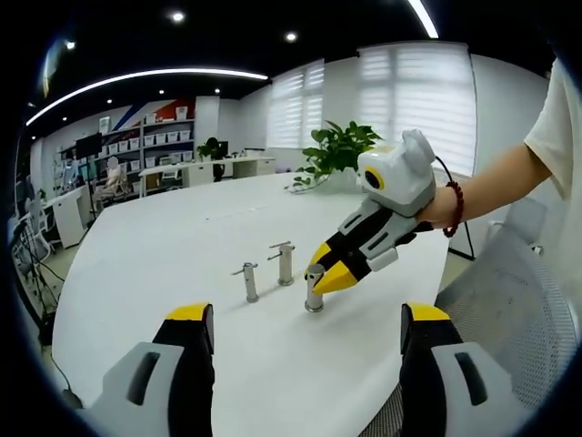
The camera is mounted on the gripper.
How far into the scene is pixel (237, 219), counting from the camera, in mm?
541 millimeters.
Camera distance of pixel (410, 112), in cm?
186.7 centimeters.
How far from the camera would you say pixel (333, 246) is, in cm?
22.1 centimeters.
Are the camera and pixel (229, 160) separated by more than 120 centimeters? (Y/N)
Y.
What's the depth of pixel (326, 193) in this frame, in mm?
893 millimeters.
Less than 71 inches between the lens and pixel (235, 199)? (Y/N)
Y.
